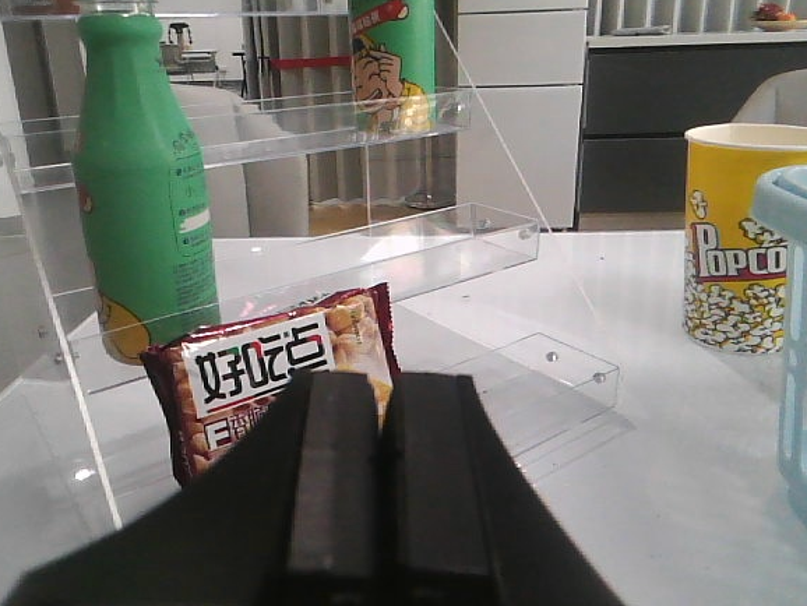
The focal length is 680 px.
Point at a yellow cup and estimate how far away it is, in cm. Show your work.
Location: (735, 274)
Edge pixels: (754, 352), (757, 125)
Size in the image = sqrt((757 - 754)^2 + (352 - 125)^2) = 227 px
True size: about 19.7 cm
Depth = focal length * true size / size in the image = 680 * 19.7 / 227 = 59.0 cm
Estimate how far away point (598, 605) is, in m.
0.07
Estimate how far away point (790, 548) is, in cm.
37.0
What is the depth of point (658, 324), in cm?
64.5
